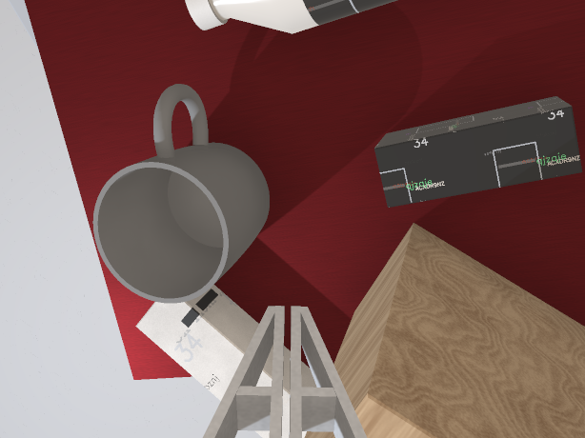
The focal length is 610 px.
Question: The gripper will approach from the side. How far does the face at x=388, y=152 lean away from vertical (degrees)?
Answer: ~89 degrees

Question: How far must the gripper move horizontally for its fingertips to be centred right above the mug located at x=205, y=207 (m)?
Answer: ~0.15 m

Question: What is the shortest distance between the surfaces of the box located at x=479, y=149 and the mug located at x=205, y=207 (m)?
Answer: ~0.08 m

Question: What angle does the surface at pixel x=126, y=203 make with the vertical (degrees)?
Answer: ~1 degree

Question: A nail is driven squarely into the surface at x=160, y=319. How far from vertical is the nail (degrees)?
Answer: ~0 degrees

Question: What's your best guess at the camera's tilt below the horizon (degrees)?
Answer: ~68 degrees

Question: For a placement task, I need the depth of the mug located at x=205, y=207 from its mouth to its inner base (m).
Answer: ~0.08 m

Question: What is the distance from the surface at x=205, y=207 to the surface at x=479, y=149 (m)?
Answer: ~0.19 m

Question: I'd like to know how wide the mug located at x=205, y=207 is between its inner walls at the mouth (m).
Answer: ~0.08 m

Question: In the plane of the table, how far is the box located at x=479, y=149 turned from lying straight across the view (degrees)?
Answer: ~15 degrees

